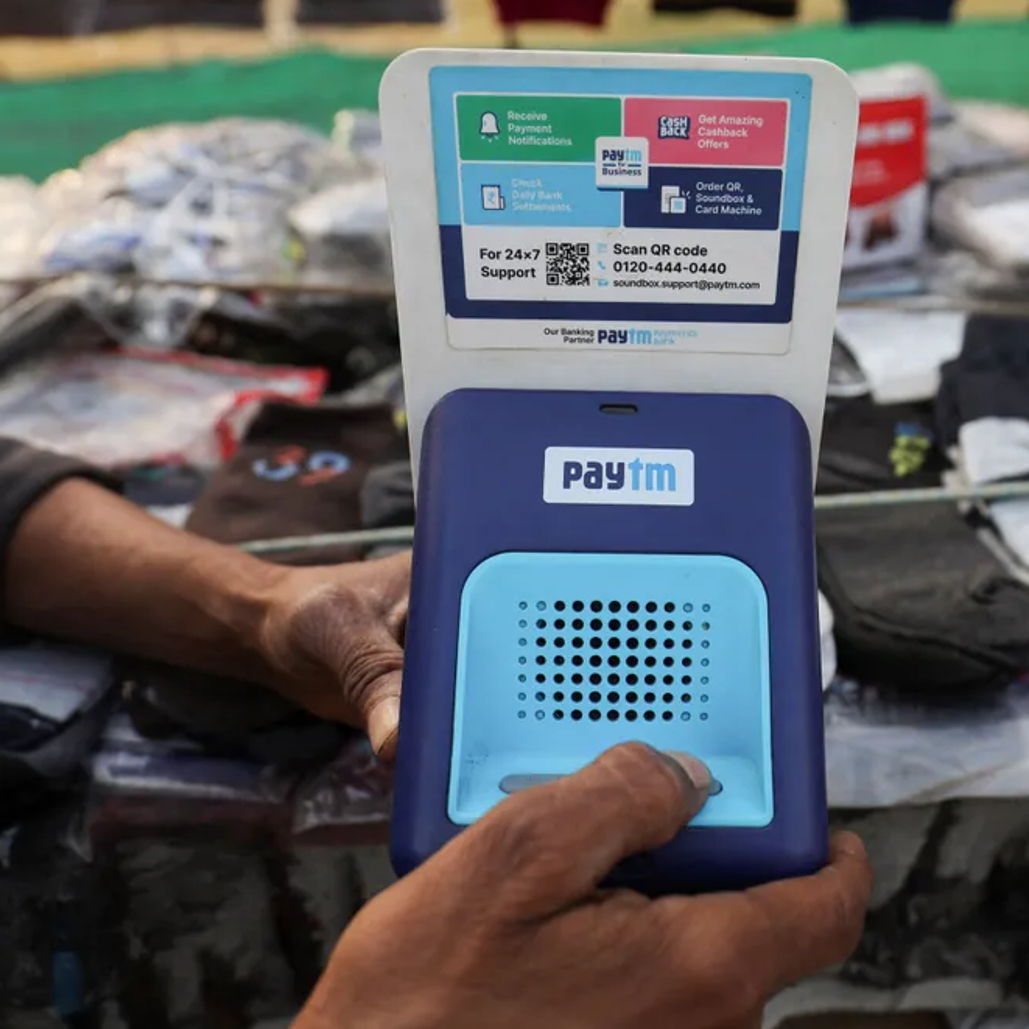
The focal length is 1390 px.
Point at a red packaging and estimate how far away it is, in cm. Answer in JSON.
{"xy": [888, 182], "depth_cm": 93.9}
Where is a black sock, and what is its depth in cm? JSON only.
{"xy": [928, 603], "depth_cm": 57.7}
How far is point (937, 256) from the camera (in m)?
0.99
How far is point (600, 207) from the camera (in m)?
0.39
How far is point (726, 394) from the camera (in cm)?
39.7
